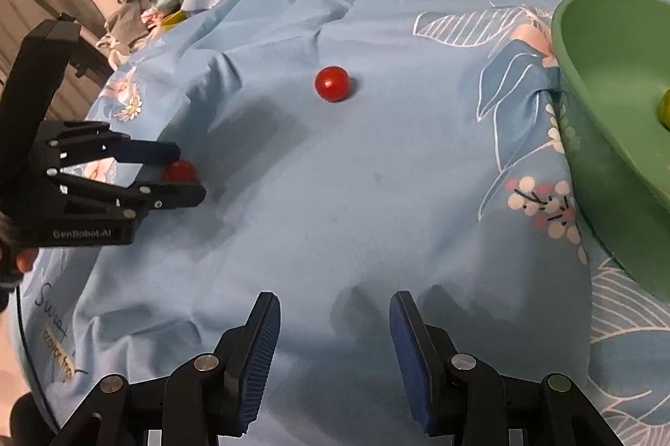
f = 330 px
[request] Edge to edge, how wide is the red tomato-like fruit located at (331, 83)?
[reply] 2.7 cm
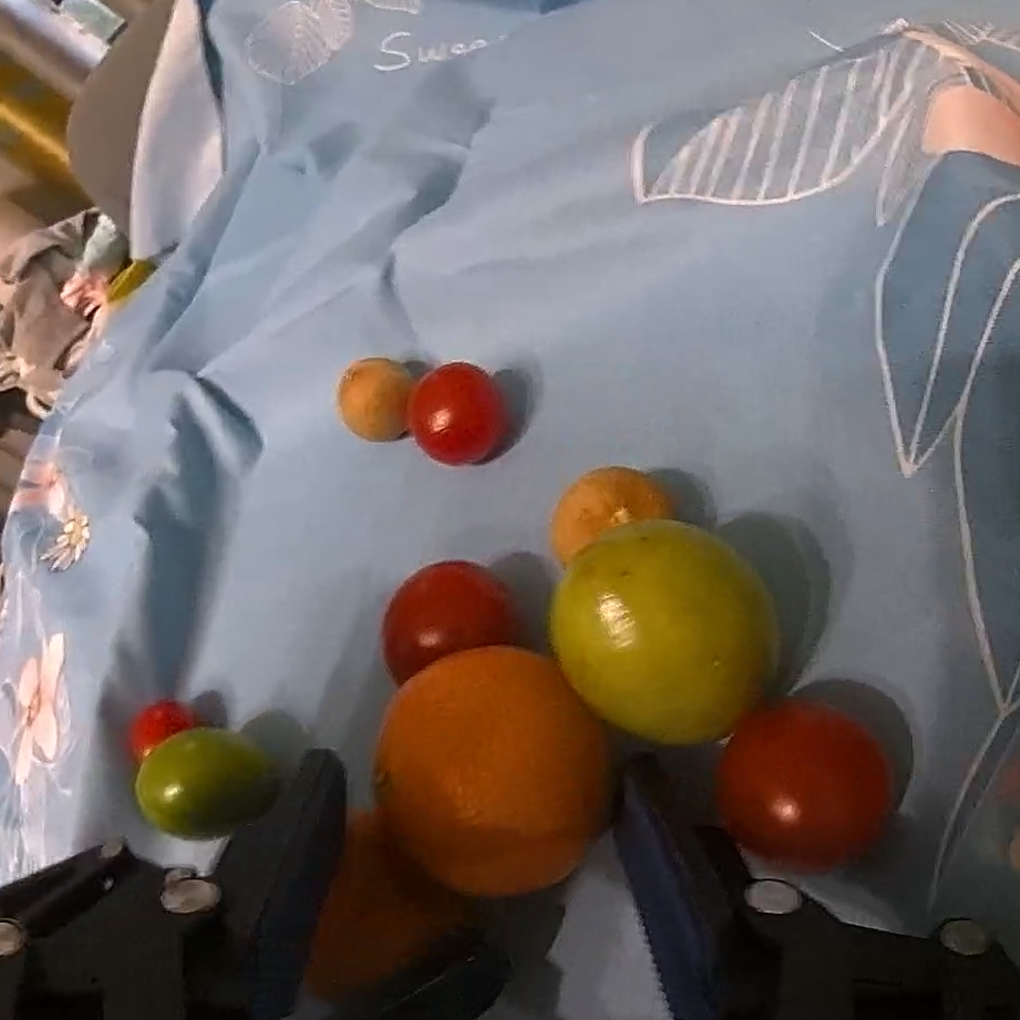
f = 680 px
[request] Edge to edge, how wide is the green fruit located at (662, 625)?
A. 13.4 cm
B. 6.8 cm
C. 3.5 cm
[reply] C. 3.5 cm
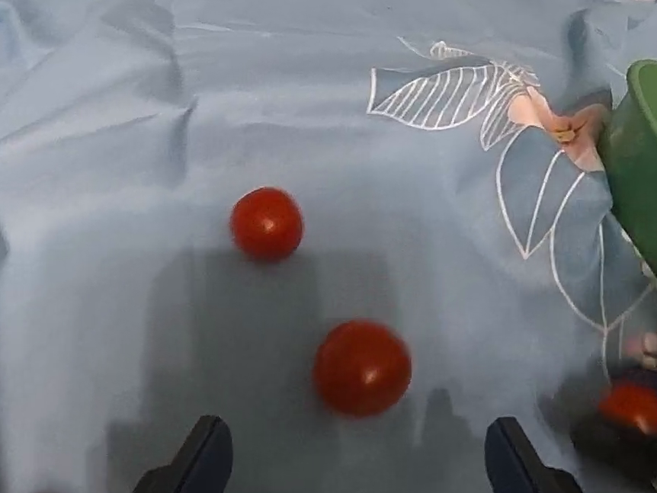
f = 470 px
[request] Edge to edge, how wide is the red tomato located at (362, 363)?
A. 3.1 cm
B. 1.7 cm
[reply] A. 3.1 cm
